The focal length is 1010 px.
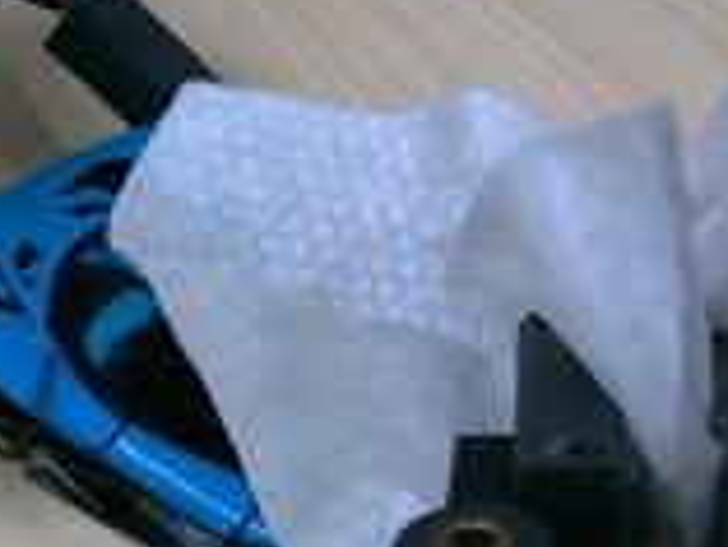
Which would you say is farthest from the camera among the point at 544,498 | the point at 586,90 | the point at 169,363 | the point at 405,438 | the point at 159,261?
the point at 586,90

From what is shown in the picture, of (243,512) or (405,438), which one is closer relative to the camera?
(405,438)

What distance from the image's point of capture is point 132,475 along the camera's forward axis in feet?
0.50

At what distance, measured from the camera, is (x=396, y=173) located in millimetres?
133

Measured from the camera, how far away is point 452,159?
0.13 meters

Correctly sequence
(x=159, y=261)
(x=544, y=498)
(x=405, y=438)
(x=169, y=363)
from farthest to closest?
(x=169, y=363)
(x=159, y=261)
(x=405, y=438)
(x=544, y=498)

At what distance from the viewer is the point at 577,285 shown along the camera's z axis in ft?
0.28

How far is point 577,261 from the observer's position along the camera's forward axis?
0.09m

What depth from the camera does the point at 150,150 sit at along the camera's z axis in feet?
0.45

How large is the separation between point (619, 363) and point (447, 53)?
0.554 feet

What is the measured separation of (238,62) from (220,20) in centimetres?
1.7

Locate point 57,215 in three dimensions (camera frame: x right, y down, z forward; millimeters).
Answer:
(-52, -10, 187)

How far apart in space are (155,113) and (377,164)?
0.08 meters

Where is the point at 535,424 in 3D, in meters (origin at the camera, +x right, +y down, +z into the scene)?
(0.013, 0.012, 0.077)

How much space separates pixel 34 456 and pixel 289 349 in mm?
67

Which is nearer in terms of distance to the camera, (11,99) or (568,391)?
(568,391)

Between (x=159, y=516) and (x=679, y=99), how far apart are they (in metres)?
0.14

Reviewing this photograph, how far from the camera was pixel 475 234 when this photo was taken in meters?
0.10

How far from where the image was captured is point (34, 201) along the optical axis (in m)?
0.19

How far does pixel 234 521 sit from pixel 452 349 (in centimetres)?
5.3

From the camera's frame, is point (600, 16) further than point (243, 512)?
Yes

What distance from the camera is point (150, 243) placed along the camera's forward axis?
13.2 centimetres

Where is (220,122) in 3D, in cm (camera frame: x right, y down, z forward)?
(-1.8, -2.0, 13.7)
